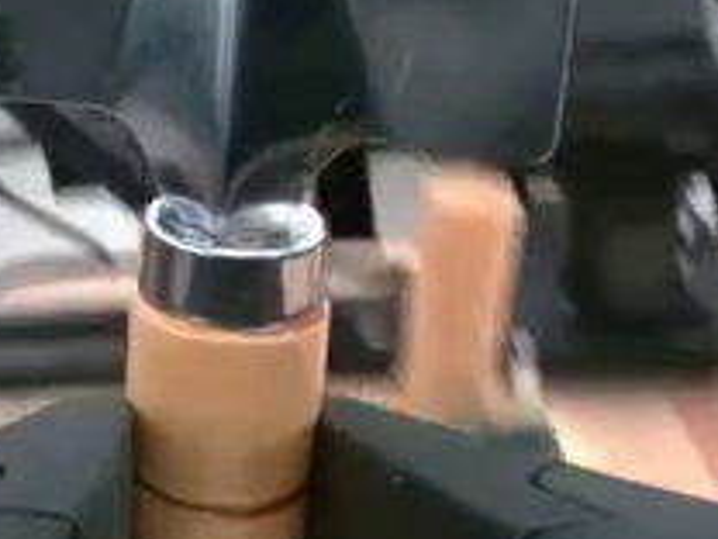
### distance camera the spot at pixel (219, 153)
Roughly is fine.
3 inches.

### depth of the spot at pixel (46, 319) relative to the trowel seen at (222, 143), how much more
Roughly is fine.
20 inches.

### Is the spot at pixel (623, 119) less than 30 inches away from where the picture was taken? Return a boolean.
True

### From this vantage point, how far off is the spot at pixel (419, 43)? Roughly is fine.
4 inches.

### I want the one farther from the camera, the spot at pixel (550, 347) or the spot at pixel (88, 91).
The spot at pixel (550, 347).

### Give me the depth of the spot at pixel (326, 8). Roughly is fine.
4 inches.

### Find the distance between the spot at pixel (88, 91) and the spot at pixel (419, 43). Roughly is fine.
1 inch.

